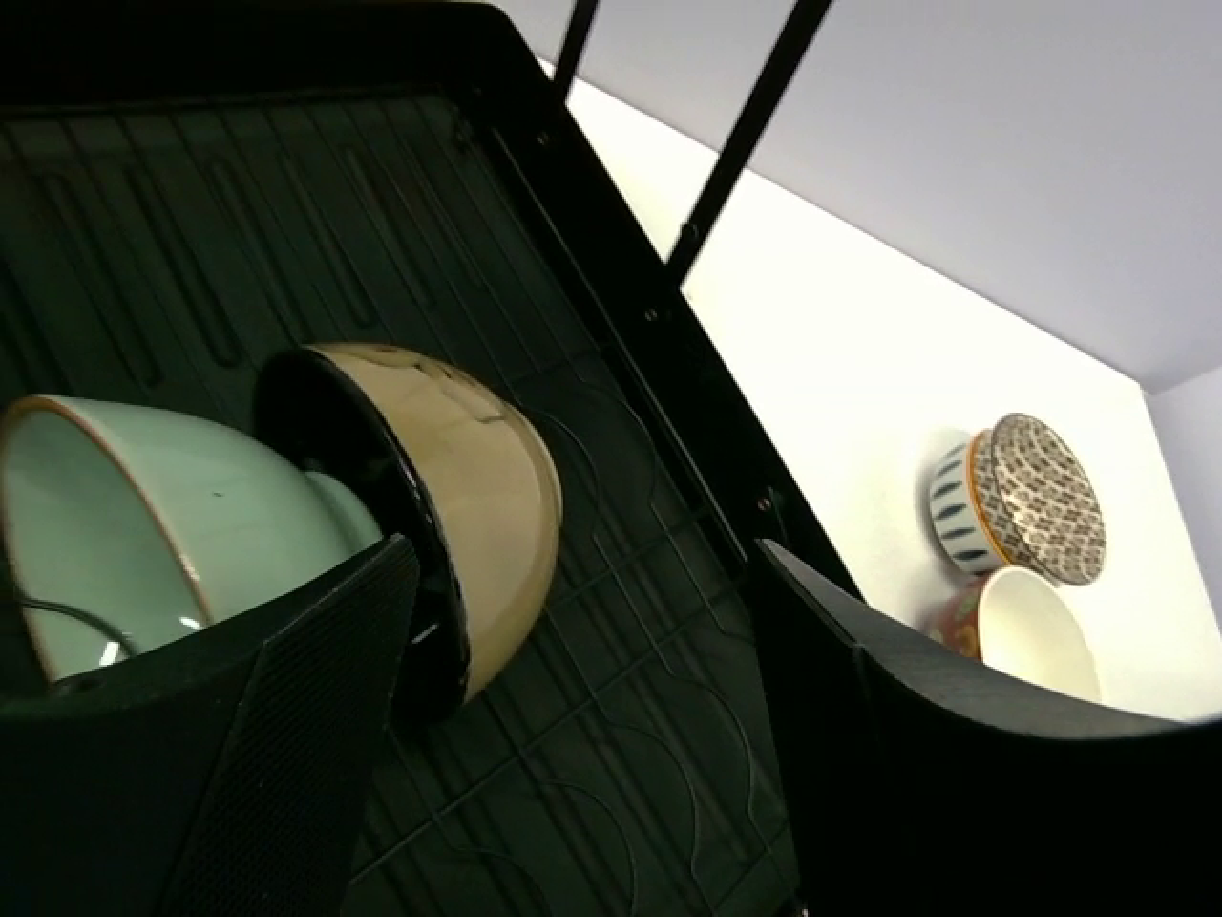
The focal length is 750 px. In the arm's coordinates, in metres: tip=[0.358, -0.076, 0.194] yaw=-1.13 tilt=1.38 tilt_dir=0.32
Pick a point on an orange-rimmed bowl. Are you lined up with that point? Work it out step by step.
Orange-rimmed bowl: pixel (949, 505)
Going straight down, the gripper lands at: (492, 605)
Offset right in the image ≈ 0.352 m
Offset up in the image ≈ 0.147 m
Image right, in the arm's axes = (cos(yaw), sin(yaw)) = (cos(-1.13), sin(-1.13)) = (0.427, -0.904)
Image up, in the arm's axes = (-sin(yaw), cos(yaw)) = (0.904, 0.427)
Move = offset right · image right + offset up · image up = 0.352 · (0.427, -0.904) + 0.147 · (0.904, 0.427) = (0.283, -0.255) m
Target = tip + move = (0.358, -0.076) + (0.283, -0.255) = (0.641, -0.331) m
Distance to move = √(0.283² + (-0.255)²) = 0.381 m
Lined up (within 0.02 m)? 0.381 ≥ 0.02, so no
